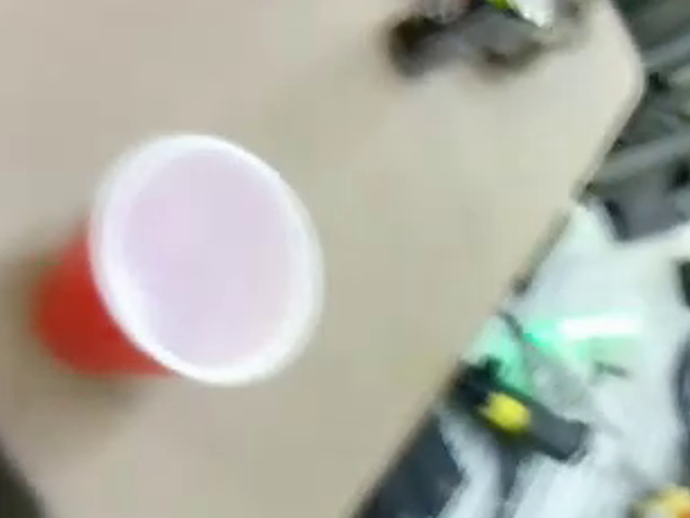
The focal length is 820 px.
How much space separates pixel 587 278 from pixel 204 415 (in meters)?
0.62

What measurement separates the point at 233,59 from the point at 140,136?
0.300 feet

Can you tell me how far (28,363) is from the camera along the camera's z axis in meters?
0.35

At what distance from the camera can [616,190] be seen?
2836mm

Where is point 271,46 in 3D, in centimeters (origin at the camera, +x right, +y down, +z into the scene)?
(-4.6, -13.6, 51.0)

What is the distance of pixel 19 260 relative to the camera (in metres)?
0.36

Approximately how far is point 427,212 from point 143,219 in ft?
0.90

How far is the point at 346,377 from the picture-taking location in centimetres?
49.0

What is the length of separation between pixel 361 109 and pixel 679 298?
47.6 centimetres

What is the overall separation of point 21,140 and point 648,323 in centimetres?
71.7

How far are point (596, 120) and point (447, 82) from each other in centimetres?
25.1

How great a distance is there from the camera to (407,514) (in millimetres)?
681

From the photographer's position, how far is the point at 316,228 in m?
0.50

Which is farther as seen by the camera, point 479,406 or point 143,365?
point 479,406

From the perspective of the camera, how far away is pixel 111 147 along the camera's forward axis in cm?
41.3

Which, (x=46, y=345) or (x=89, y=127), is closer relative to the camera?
(x=46, y=345)

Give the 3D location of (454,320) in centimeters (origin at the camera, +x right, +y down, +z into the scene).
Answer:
(7.7, 4.3, 57.3)

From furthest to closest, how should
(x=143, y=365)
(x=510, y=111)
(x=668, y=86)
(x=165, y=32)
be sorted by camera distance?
1. (x=668, y=86)
2. (x=510, y=111)
3. (x=165, y=32)
4. (x=143, y=365)

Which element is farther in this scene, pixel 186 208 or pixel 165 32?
pixel 165 32

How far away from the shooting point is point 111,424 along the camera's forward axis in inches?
14.84

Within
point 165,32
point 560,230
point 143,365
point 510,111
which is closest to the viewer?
point 143,365

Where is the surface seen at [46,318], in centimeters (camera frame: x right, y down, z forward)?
(-13.2, 2.6, 34.6)

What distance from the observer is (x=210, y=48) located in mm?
475
